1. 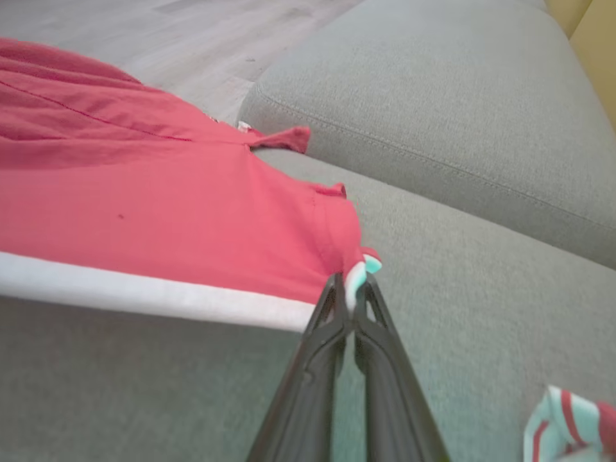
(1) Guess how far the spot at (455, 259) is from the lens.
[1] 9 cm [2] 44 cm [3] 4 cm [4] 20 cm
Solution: 4
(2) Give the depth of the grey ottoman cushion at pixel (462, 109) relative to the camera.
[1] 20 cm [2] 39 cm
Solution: 2
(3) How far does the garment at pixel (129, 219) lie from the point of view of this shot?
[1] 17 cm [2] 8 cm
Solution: 1
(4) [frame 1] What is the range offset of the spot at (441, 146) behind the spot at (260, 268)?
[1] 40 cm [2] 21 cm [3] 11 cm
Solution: 2
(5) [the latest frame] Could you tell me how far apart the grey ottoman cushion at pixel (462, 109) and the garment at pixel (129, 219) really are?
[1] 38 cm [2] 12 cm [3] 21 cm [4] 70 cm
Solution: 1
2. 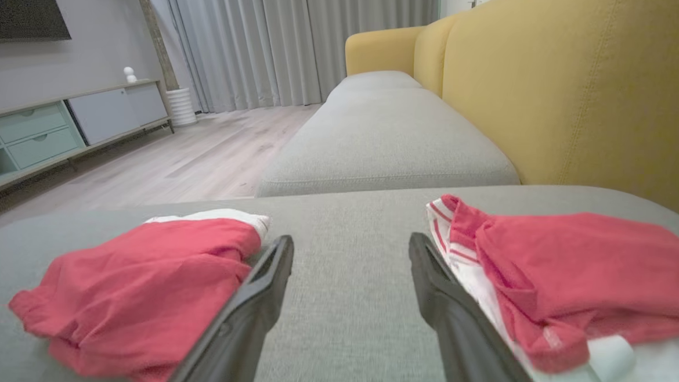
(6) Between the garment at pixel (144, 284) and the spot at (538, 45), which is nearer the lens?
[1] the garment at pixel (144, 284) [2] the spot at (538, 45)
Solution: 1
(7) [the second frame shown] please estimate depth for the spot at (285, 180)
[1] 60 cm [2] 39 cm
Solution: 1
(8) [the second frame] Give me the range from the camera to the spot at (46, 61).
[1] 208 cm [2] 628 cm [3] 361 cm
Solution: 1
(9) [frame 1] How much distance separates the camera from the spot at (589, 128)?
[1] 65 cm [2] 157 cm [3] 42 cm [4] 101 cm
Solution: 3
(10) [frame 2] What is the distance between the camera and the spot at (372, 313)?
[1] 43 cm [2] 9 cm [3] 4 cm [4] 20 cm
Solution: 4
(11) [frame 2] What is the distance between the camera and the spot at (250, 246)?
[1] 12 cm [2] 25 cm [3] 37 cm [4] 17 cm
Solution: 2
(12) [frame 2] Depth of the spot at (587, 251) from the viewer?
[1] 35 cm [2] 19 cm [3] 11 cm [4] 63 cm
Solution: 2
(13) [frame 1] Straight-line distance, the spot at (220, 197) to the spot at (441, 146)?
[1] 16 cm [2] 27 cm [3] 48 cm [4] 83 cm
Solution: 2
